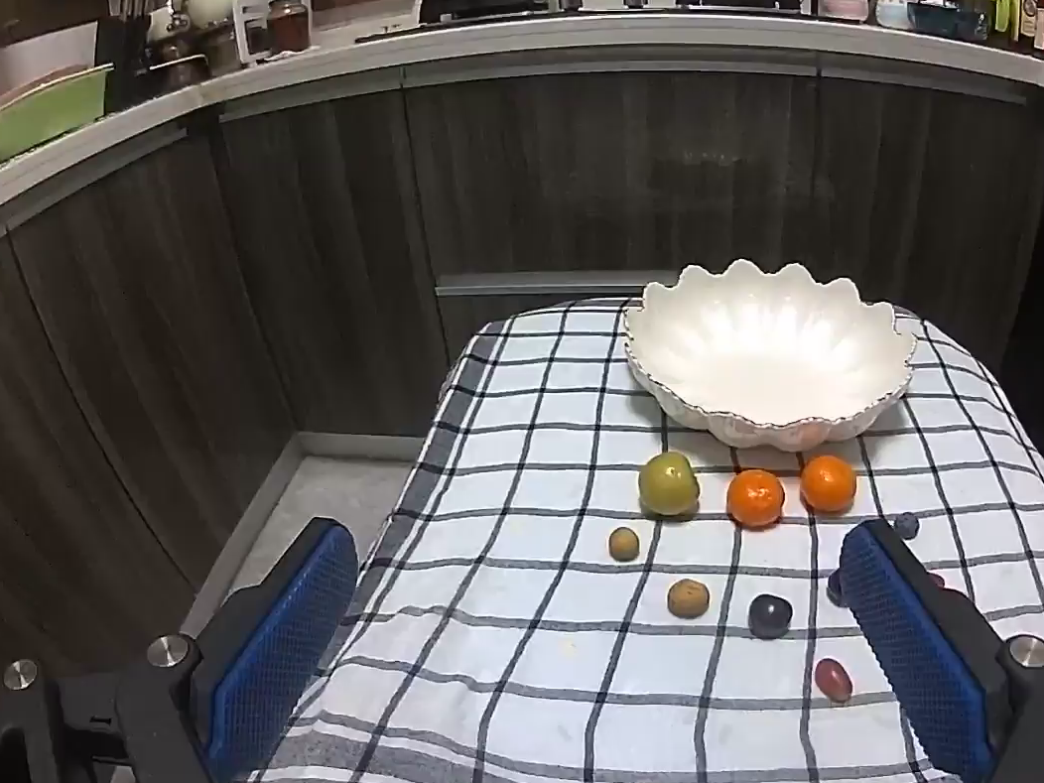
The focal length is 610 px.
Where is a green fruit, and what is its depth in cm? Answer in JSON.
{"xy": [668, 486], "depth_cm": 44.5}
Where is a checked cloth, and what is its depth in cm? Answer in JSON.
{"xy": [525, 764], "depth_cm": 29.1}
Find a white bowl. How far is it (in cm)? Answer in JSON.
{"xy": [751, 356], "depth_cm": 63.8}
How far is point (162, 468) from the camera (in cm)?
75.2
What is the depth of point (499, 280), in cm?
95.5
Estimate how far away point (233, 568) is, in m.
0.924
